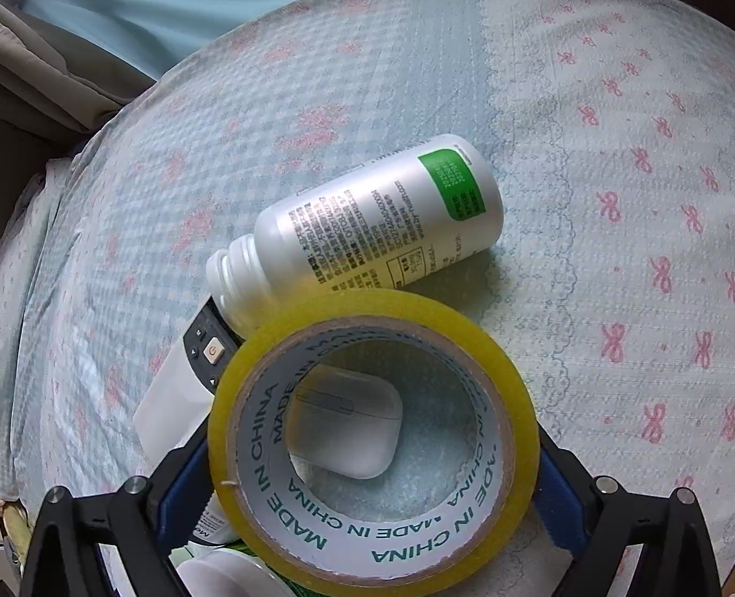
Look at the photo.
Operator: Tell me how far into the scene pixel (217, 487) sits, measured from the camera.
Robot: It's roughly 8.1 cm from the lens.
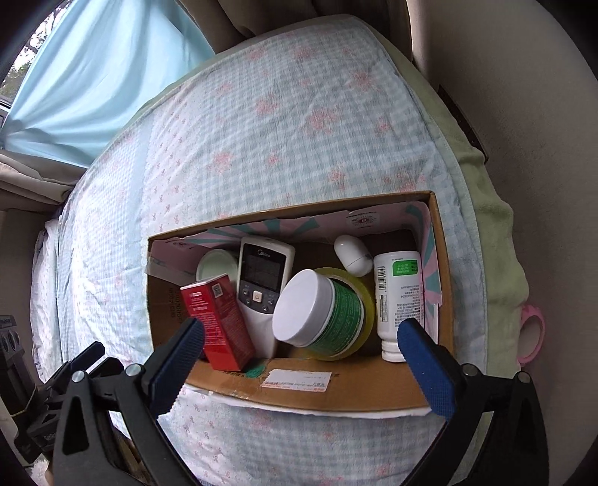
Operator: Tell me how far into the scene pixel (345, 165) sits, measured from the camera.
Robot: It's roughly 27.1 cm from the lens.
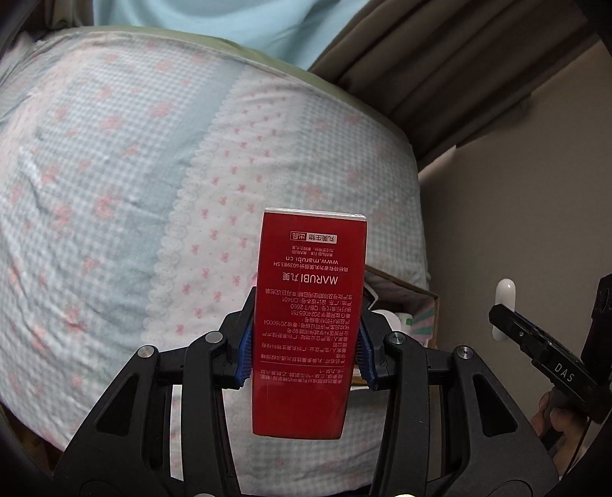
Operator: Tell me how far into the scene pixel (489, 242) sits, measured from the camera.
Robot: It's roughly 55.1 cm from the lens.
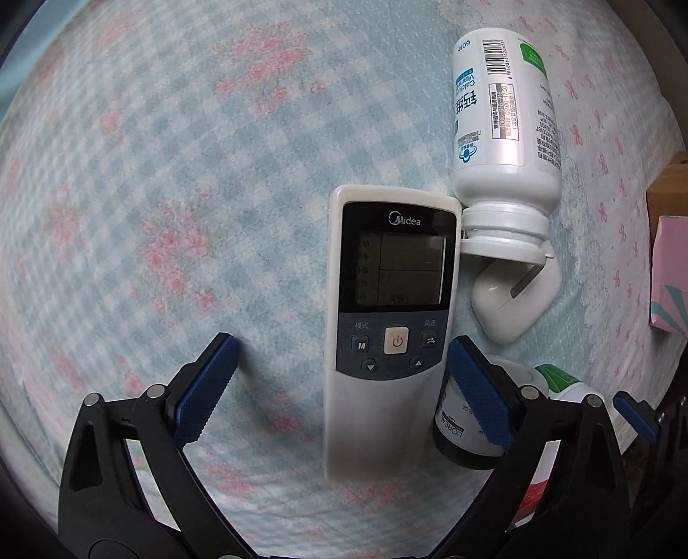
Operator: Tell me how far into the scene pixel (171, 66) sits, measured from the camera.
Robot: It's roughly 9.3 cm from the lens.
